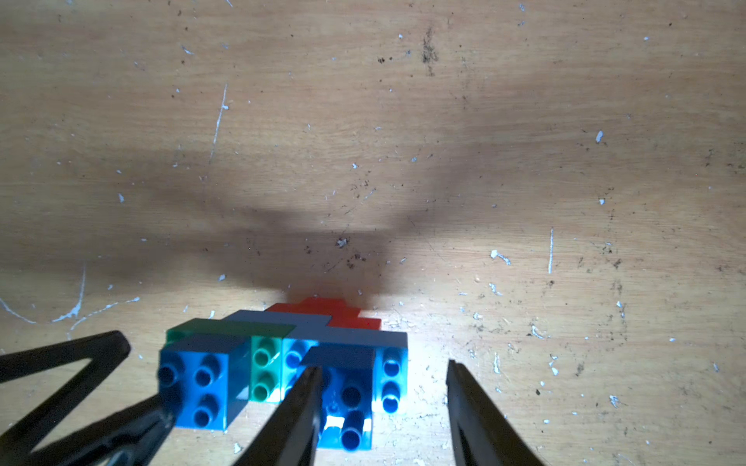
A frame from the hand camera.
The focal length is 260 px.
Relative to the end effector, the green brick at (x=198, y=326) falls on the left.
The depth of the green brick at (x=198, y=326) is 13.1 centimeters.
